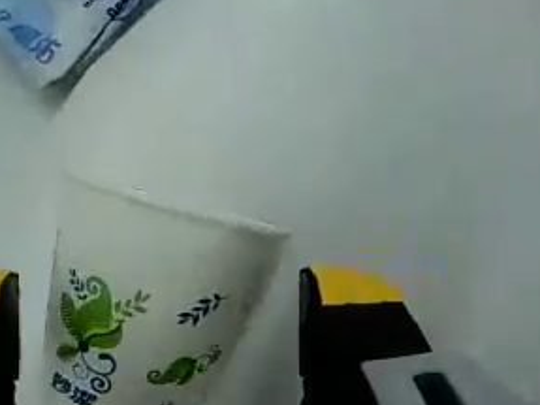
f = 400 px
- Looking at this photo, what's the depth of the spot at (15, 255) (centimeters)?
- Roughly 14.9 centimeters.
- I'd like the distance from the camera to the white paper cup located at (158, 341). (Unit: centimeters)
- Roughly 10.0 centimeters.
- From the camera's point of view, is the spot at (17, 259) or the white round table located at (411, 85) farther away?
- The white round table located at (411, 85).
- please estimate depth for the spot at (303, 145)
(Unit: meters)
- Roughly 0.172 meters.
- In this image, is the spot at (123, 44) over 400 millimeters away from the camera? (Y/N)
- N.
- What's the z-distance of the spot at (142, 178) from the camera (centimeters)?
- Roughly 16.0 centimeters.
